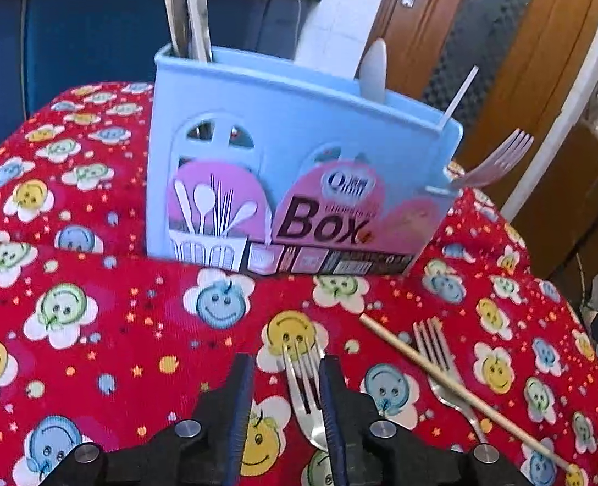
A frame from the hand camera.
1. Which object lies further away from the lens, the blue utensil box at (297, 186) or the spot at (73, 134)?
spot at (73, 134)
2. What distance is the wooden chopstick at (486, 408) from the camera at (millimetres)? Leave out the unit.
156
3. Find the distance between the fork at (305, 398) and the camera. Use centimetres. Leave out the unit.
14.5
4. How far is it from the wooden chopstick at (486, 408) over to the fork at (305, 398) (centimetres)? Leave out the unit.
10.8
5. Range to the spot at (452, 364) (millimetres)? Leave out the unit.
180
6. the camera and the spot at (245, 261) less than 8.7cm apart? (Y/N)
N
